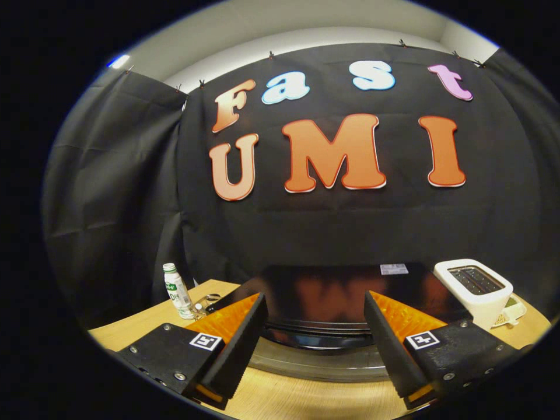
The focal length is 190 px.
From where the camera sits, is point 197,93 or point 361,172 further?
point 197,93

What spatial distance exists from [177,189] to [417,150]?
1053 mm

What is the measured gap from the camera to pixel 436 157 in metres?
0.423

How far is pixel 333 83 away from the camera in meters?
0.561

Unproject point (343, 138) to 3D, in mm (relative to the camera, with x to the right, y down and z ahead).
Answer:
(195, -267, 551)

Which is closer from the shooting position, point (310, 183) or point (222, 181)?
point (310, 183)

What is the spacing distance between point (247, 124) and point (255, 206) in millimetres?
395

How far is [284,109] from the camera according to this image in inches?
25.46

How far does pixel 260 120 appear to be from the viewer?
2.275 feet

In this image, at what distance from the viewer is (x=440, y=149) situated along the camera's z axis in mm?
412

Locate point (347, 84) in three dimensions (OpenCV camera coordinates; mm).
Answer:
(220, -548, 538)

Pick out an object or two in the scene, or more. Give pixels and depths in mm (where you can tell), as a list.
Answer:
- green label [177, 290]: 366 mm
- light wooden table [128, 333]

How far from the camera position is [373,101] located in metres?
0.499

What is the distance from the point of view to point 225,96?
79.7 centimetres

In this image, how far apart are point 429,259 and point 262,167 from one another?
684 mm

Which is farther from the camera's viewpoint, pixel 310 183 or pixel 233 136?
pixel 233 136

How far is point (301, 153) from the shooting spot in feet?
2.020

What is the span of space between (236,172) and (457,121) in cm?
87.6
